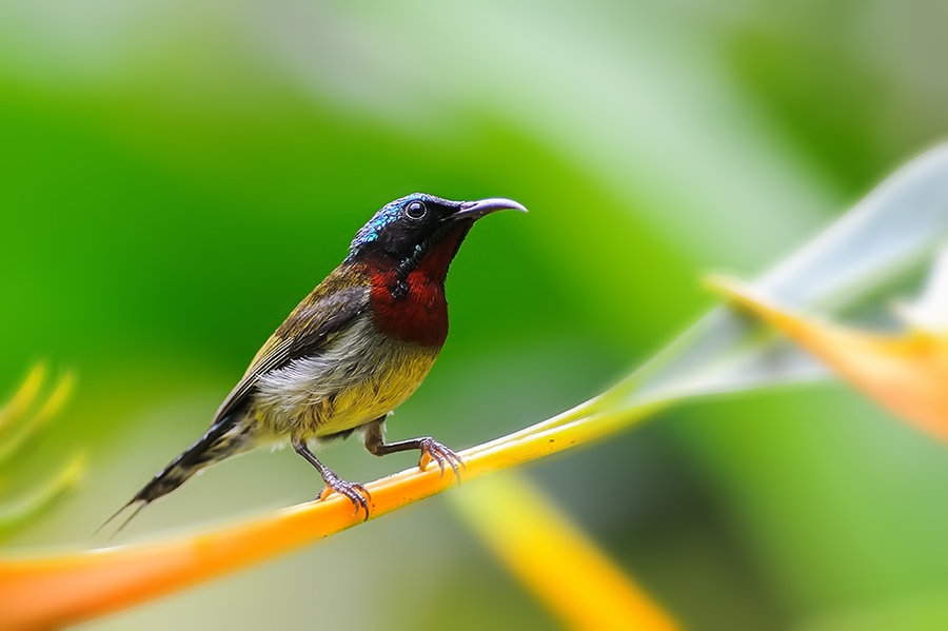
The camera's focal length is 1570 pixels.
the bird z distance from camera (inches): 12.0
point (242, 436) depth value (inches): 11.7
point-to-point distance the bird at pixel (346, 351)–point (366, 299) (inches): 0.4
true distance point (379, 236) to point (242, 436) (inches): 1.9
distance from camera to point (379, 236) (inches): 12.2
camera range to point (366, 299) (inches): 12.1
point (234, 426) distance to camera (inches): 11.8
